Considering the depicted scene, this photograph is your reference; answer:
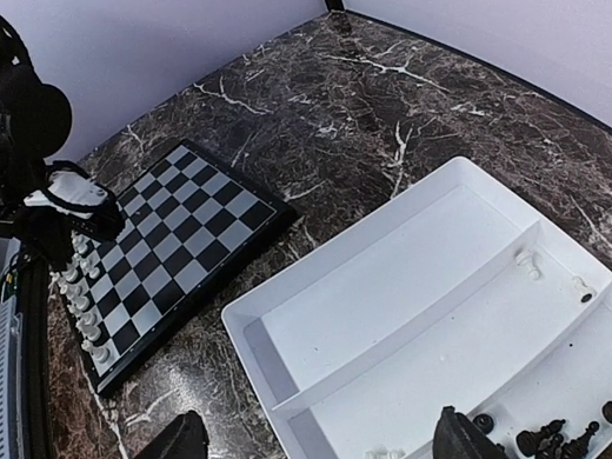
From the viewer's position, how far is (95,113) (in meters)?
0.755

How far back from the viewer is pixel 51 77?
663 millimetres

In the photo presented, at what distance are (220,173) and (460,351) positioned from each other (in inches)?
13.88

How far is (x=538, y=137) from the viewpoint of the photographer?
386 mm

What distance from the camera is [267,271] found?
1.298ft

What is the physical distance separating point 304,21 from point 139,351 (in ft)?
2.583

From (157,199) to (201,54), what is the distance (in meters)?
0.438

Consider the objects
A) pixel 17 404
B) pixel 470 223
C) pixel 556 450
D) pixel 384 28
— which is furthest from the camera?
pixel 384 28

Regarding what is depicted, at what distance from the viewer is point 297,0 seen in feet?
2.661

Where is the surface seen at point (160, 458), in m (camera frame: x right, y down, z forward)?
(-0.031, 0.048, 0.072)

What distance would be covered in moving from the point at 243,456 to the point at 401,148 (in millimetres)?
353

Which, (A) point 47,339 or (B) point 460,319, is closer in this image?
(B) point 460,319

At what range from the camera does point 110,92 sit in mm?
747

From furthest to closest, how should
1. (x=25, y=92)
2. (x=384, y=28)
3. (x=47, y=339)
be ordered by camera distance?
(x=384, y=28), (x=47, y=339), (x=25, y=92)

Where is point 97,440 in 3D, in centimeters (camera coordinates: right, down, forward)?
(-21.0, 21.0, 32.9)

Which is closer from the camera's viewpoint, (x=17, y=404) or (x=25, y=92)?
(x=25, y=92)

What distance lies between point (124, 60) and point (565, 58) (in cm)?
77.8

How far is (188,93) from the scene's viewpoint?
0.748 metres

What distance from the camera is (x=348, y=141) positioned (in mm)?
483

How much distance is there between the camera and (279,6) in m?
0.804

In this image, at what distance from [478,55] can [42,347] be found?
2.452ft

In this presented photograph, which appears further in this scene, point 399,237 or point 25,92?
point 399,237

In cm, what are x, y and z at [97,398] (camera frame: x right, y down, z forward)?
(-22.2, 17.7, 36.2)
